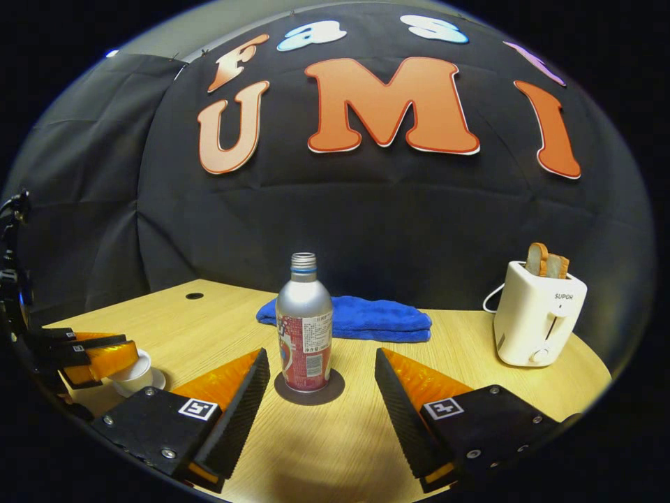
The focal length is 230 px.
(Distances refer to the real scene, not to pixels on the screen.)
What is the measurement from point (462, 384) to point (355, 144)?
506 mm

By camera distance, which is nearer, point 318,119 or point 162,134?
point 318,119

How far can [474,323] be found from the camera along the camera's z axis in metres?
0.41

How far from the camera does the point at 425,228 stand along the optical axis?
461mm

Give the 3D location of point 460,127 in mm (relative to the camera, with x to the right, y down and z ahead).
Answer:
(279, -306, 359)

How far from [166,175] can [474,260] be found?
1112mm

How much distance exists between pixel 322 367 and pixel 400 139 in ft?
1.63

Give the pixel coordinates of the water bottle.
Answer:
(304, 324)

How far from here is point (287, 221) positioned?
55.9 centimetres

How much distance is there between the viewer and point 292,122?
0.48 m

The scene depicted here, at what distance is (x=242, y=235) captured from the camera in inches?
23.83

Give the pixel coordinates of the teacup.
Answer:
[135, 374]

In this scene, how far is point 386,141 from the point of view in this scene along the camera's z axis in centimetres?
42.4

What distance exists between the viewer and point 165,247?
0.73 metres

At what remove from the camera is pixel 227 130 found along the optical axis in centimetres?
56.4

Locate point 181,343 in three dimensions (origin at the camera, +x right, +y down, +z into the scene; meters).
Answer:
(-0.292, 0.200, 0.321)

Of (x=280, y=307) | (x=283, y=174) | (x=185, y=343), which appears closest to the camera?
(x=280, y=307)

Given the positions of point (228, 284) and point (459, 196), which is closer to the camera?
point (459, 196)

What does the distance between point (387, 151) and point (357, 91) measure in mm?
203

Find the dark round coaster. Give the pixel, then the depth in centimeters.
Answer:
(310, 395), 23.5 centimeters
